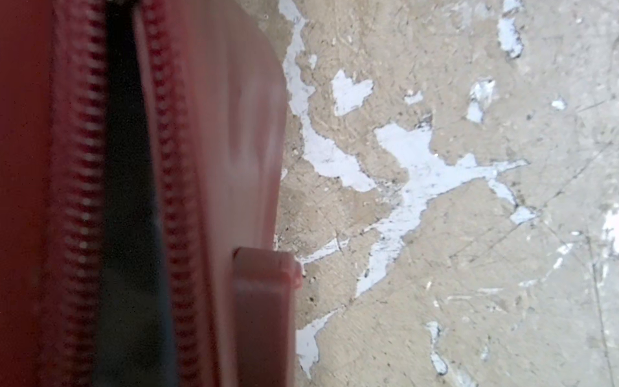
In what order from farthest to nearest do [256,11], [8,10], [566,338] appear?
[256,11] > [566,338] > [8,10]

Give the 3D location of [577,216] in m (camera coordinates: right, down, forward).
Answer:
(0.087, 0.008, 0.158)

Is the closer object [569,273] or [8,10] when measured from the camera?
[8,10]

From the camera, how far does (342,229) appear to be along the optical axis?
0.571 ft

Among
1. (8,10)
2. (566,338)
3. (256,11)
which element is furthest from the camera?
(256,11)

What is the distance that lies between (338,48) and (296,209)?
6.1 cm

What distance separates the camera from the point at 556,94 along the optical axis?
16.1cm

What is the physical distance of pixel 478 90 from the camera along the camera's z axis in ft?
0.54

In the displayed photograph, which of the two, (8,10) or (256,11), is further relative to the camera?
(256,11)

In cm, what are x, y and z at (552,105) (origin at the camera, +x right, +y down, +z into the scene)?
(7.9, -2.7, 16.1)

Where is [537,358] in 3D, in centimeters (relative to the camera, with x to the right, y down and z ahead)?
(7.6, 5.3, 15.9)

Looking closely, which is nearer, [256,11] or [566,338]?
[566,338]

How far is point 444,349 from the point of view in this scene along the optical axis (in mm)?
165

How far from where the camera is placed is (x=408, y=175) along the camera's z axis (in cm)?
17.0

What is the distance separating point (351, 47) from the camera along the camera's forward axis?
0.576ft

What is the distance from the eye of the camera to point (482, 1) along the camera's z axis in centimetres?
16.7

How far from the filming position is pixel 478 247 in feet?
0.54

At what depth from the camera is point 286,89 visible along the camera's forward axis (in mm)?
179

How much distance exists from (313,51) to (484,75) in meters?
0.06

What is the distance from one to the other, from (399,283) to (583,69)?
8.9 centimetres

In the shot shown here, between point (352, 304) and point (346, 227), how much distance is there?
28 millimetres
